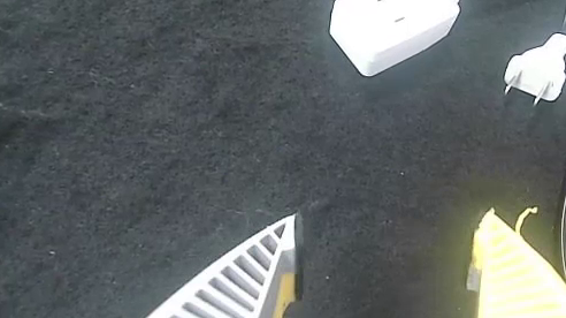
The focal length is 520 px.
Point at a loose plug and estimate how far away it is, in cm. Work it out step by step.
Pixel: (540, 72)
Opposite edges: (513, 56), (565, 74)
Apparent size = √((565 − 513)² + (74 − 56)²) = 55 px
Physical size ≈ 2.4 cm
Depth = focal length × physical size / apparent size = 520 × 2.4 / 55 = 22.7 cm
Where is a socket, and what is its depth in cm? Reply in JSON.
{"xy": [394, 17], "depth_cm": 20.9}
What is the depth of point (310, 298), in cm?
17.4
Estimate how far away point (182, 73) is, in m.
0.204
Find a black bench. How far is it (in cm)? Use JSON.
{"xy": [148, 95], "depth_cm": 19.7}
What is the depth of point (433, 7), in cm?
21.7
